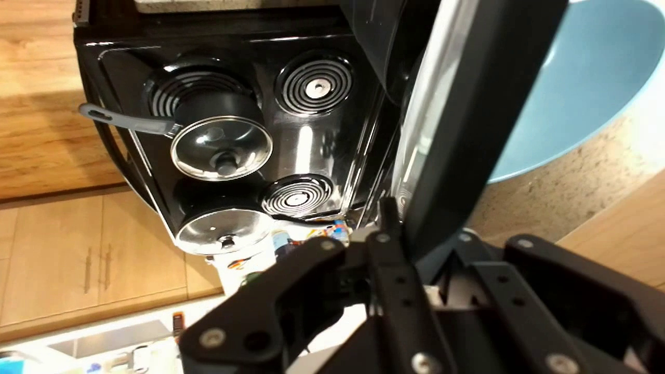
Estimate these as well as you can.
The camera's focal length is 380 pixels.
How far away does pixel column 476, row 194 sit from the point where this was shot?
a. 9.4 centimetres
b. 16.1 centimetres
a. 9.4 centimetres
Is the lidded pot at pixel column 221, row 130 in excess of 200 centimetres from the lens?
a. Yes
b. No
b. No
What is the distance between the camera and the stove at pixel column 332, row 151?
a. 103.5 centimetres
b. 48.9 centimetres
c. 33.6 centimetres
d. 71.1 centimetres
a. 103.5 centimetres
